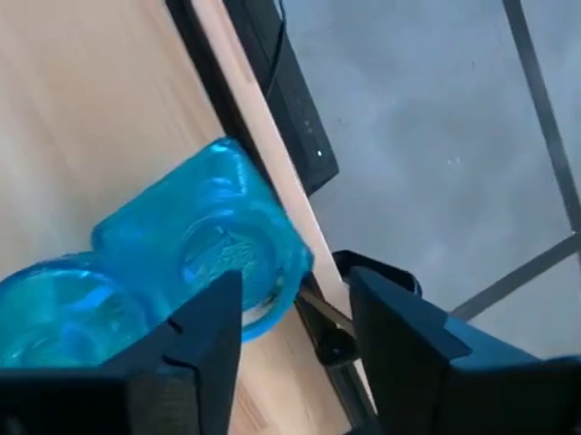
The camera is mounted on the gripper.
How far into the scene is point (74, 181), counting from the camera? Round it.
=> 8in or so.
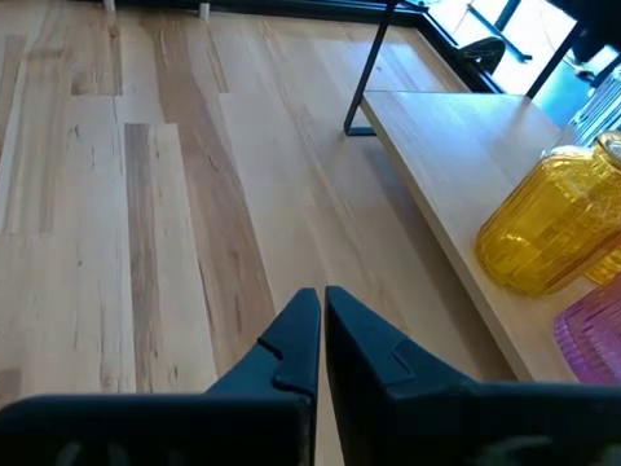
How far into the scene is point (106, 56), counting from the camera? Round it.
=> 16in or so.
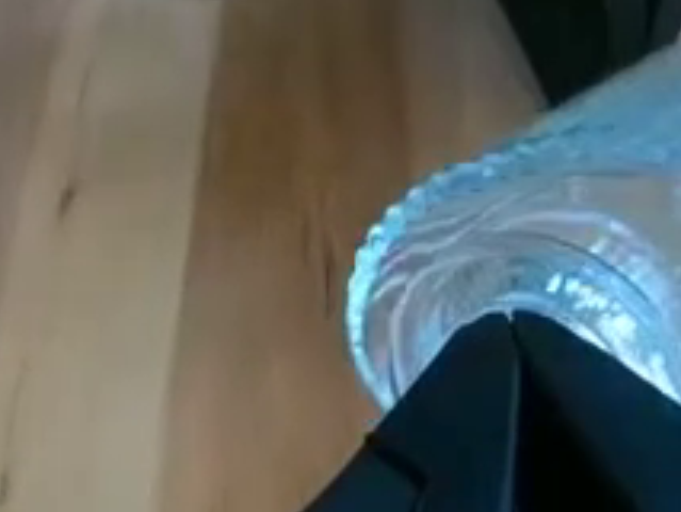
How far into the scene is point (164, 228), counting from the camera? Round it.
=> 6in or so.
